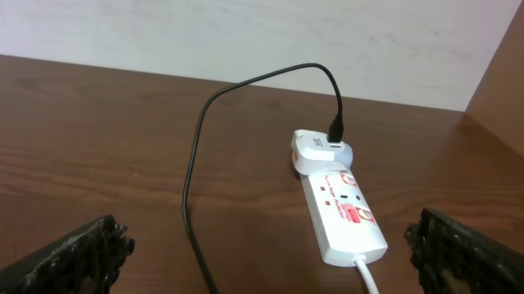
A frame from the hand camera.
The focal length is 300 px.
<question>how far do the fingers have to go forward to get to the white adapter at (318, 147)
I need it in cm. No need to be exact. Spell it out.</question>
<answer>twenty-four centimetres</answer>
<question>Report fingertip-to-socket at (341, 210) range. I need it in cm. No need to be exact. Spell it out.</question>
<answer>twenty-four centimetres</answer>
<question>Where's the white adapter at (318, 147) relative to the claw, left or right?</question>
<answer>right</answer>
